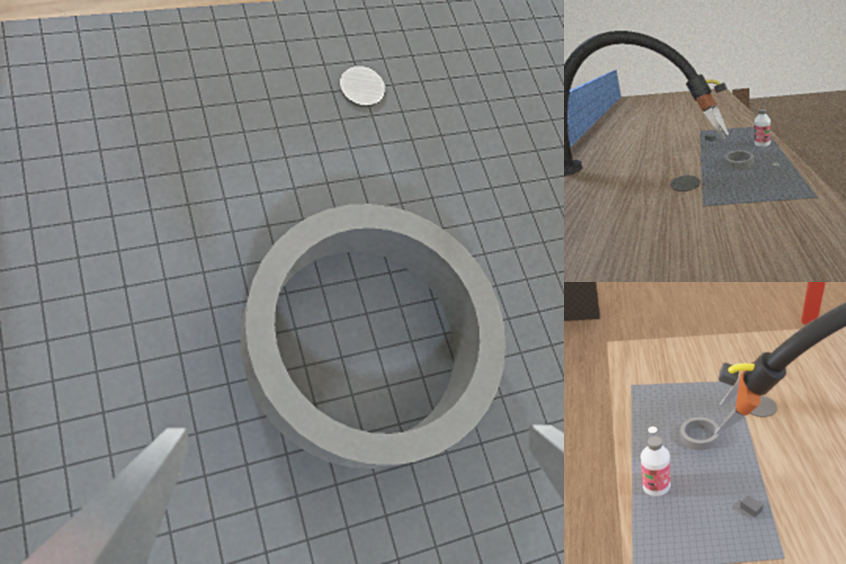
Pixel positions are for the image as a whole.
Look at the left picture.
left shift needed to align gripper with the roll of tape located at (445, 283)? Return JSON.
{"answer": false}
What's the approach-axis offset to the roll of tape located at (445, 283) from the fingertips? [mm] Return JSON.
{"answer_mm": 102}
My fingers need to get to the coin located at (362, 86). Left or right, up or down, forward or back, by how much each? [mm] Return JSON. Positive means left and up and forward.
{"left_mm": -12, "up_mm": 102, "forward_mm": 154}
